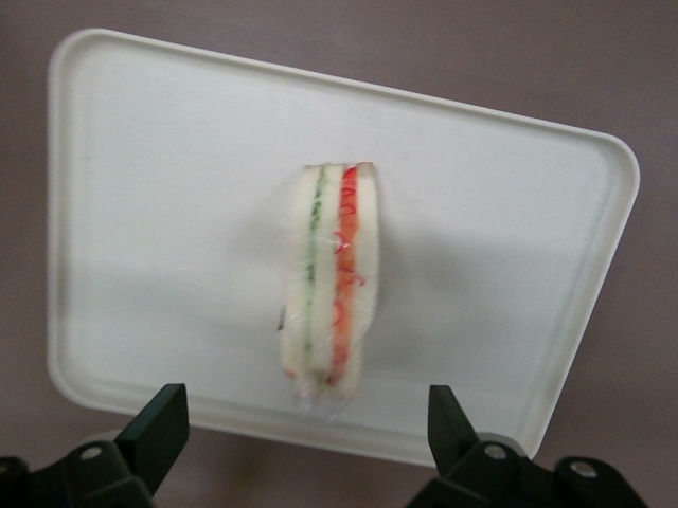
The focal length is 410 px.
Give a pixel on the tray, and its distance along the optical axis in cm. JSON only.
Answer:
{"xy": [159, 211], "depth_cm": 28.5}

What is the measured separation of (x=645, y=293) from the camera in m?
0.292

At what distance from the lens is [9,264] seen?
0.300 meters

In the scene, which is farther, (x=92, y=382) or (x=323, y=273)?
(x=92, y=382)

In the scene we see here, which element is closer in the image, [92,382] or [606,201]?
[606,201]

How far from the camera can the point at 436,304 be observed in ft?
0.977

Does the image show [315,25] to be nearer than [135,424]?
No

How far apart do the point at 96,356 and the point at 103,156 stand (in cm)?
15.3

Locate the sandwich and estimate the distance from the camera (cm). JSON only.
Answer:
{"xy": [329, 280], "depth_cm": 22.0}

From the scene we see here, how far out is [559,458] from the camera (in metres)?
0.331

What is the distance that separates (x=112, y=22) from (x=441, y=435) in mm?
298

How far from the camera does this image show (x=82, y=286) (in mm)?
301

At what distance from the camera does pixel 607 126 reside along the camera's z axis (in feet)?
0.865

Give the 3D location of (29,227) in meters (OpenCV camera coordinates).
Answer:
(-0.224, -0.023, 0.292)

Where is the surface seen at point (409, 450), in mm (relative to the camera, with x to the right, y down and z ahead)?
(55, 154, 331)

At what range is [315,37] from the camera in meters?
0.256

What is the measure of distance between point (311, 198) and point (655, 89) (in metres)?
0.226

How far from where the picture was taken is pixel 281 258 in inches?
11.50

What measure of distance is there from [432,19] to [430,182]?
9.9cm
